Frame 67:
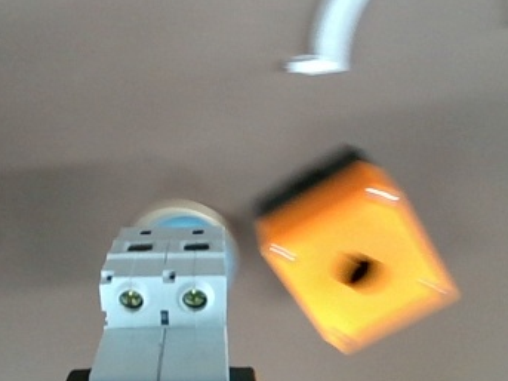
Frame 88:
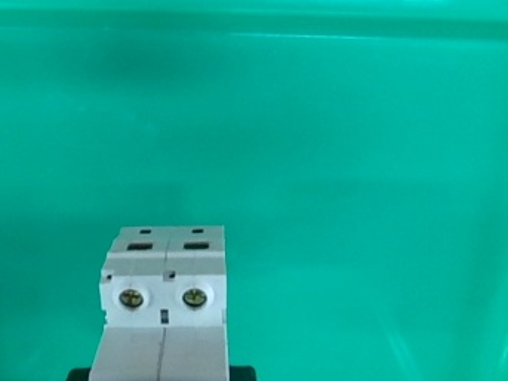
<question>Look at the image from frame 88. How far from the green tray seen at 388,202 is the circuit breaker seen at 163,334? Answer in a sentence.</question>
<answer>The distance separating the circuit breaker seen at 163,334 and the green tray seen at 388,202 is roughly 0.151m.</answer>
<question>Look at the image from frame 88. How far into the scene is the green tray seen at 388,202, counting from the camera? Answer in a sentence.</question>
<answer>Along the camera's viewing axis, the green tray seen at 388,202 is 0.277m out.</answer>
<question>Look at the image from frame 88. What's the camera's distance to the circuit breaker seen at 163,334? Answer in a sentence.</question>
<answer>The circuit breaker seen at 163,334 sits 0.160m from the camera.</answer>
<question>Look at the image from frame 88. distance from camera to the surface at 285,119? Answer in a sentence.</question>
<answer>The camera sees the surface at 285,119 at a depth of 0.260m.</answer>
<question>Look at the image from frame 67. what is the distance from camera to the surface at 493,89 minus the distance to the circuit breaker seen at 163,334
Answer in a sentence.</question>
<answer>Relative to the camera, the surface at 493,89 is deeper than the circuit breaker seen at 163,334 by 0.186m.</answer>
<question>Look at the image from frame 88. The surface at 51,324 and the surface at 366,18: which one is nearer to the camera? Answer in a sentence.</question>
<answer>Between the surface at 366,18 and the surface at 51,324, the nearer to the camera turns out to be the surface at 366,18.</answer>
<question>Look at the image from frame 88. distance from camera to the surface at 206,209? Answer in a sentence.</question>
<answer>The distance between the lens and the surface at 206,209 is 0.274m.</answer>
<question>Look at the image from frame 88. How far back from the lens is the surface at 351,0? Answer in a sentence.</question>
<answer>The depth at the surface at 351,0 is 0.213m.</answer>
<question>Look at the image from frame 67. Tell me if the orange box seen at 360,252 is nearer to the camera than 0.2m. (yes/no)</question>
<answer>no</answer>
